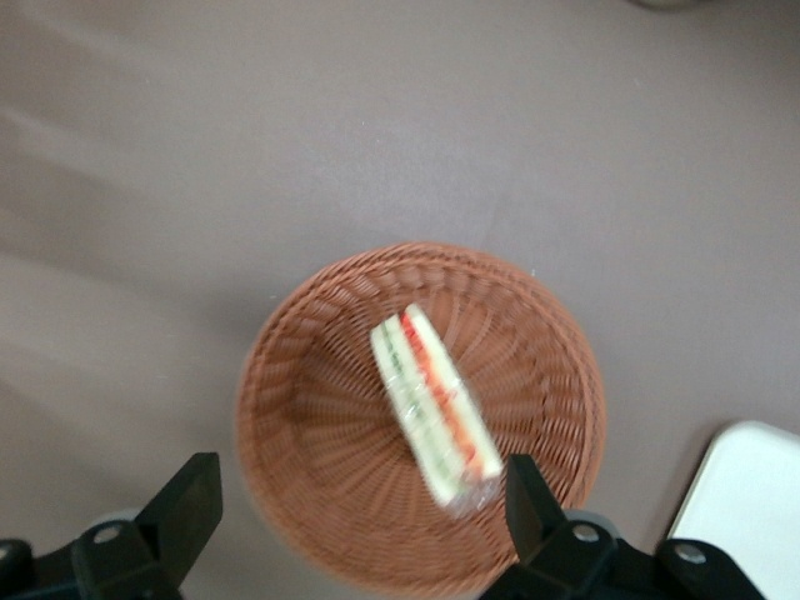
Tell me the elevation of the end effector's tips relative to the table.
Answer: 27.1 cm
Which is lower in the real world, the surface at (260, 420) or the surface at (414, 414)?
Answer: the surface at (260, 420)
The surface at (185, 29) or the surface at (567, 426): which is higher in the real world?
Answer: the surface at (567, 426)
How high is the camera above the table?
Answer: 42.8 cm
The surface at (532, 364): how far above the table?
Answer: 1.6 cm
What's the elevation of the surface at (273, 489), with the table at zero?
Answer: 4.3 cm
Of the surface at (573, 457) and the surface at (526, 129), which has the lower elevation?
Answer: the surface at (526, 129)
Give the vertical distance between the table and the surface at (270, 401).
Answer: 3.5 cm
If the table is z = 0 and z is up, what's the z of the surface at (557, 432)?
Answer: 2.8 cm
